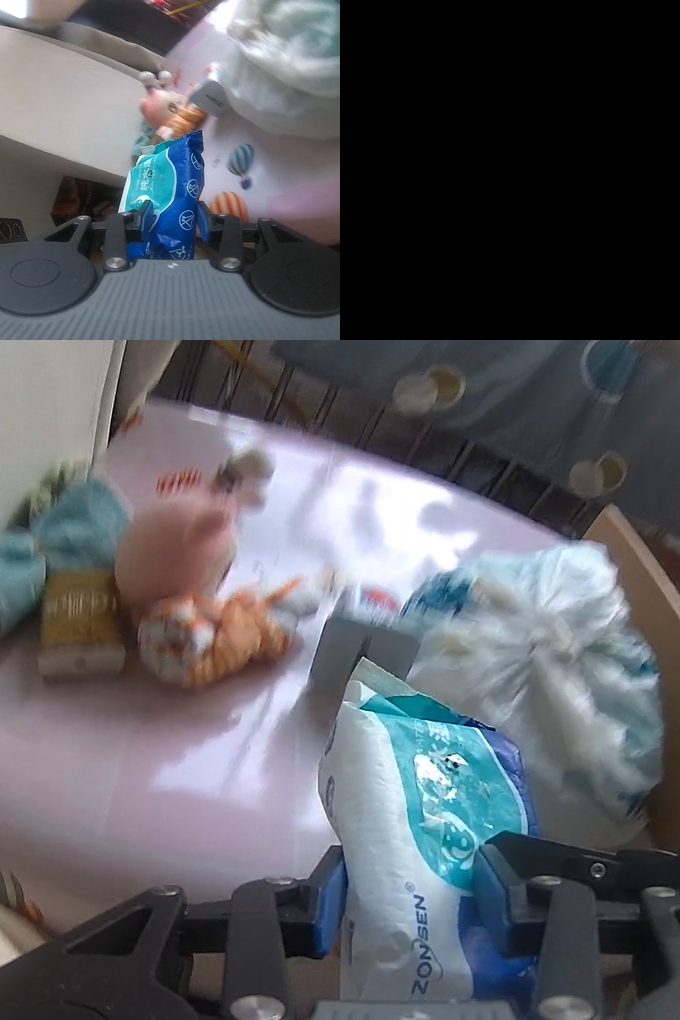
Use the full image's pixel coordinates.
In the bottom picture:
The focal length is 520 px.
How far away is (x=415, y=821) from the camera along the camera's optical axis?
13.3 centimetres

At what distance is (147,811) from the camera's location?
269 millimetres

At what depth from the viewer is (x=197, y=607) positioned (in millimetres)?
307

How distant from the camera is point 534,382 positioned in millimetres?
1247

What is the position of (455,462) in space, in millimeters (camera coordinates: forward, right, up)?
(1553, 350, 704)

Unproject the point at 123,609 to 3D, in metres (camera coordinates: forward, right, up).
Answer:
(0.331, -0.147, 0.049)

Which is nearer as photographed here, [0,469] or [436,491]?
[0,469]

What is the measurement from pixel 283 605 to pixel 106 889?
0.683 ft

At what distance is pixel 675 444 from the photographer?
125.9cm

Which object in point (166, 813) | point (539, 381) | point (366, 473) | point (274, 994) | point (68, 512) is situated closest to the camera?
point (274, 994)

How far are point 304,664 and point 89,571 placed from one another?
0.550ft

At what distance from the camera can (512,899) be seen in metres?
0.094

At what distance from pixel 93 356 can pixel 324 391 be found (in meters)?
1.276

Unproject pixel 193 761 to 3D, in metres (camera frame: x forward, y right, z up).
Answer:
(0.297, -0.087, -0.046)

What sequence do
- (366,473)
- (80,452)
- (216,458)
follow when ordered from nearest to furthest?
1. (80,452)
2. (216,458)
3. (366,473)

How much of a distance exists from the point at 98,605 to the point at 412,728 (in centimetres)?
24.1

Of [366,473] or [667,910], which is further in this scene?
[366,473]

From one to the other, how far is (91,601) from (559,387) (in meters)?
1.441

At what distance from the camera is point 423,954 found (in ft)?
0.355

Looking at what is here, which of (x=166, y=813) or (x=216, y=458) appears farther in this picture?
(x=216, y=458)

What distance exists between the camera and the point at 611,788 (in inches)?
11.49

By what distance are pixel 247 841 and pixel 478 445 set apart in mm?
1535

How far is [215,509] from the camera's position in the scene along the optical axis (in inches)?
11.37
